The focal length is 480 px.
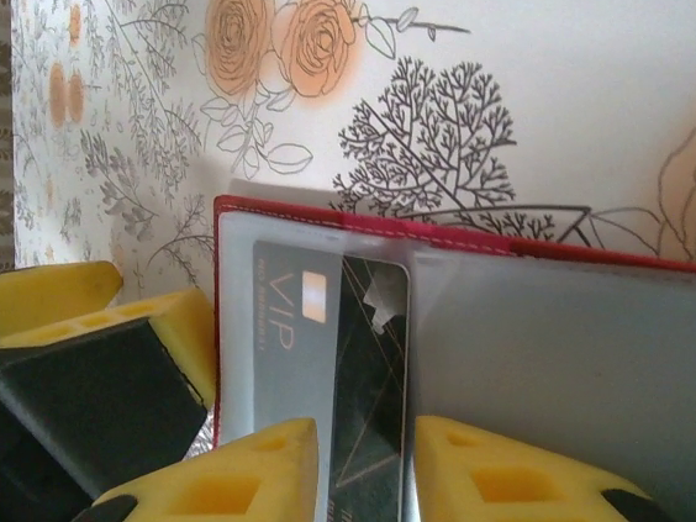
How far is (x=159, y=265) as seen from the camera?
0.671 feet

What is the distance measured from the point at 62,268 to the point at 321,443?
16.4cm

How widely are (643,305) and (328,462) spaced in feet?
0.275

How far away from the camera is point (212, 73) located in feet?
0.524

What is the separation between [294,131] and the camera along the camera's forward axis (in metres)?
0.130

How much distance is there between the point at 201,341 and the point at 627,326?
119 mm

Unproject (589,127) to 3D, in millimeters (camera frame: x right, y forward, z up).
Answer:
(38, 75, 21)

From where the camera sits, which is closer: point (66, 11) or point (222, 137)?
point (222, 137)

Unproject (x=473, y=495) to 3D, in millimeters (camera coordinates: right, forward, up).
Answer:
(16, 63, -31)

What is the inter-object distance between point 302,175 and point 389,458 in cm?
7.3

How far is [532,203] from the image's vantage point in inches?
3.28

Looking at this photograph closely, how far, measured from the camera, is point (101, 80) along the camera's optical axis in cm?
24.1

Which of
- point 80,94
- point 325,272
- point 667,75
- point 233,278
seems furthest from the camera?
point 80,94

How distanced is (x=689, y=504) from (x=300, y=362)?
0.086 meters

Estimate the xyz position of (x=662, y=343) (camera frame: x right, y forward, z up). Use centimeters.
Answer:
(4.5, 6.7, -1.2)

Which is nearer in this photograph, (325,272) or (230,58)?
(325,272)

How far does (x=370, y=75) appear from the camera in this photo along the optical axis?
10.9 cm

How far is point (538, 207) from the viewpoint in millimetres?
82

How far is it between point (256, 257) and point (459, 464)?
0.283 ft

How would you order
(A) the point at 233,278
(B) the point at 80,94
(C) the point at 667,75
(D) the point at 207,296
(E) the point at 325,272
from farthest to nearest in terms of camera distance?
(B) the point at 80,94 → (D) the point at 207,296 → (A) the point at 233,278 → (E) the point at 325,272 → (C) the point at 667,75

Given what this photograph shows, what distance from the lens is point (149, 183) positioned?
20.5cm

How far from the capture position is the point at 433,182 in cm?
9.8

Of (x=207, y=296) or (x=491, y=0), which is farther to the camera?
(x=207, y=296)
